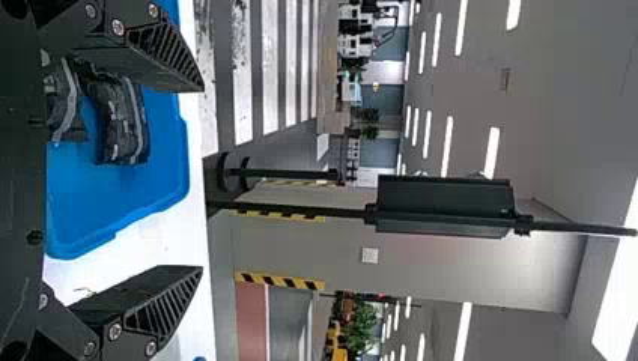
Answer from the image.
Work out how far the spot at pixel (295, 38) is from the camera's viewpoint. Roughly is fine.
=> 4.6 metres
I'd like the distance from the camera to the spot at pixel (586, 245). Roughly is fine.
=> 2.4 metres
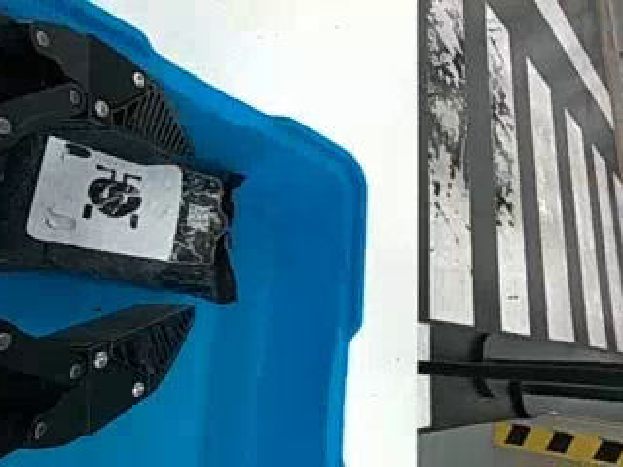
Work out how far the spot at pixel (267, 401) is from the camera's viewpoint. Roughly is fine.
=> 0.3 metres
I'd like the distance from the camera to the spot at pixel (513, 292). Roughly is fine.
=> 2.5 metres
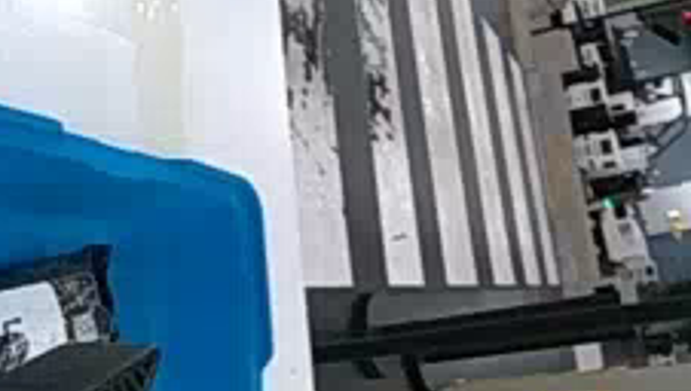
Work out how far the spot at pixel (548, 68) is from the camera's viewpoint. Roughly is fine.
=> 7.1 metres
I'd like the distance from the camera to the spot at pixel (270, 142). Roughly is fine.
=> 0.6 metres
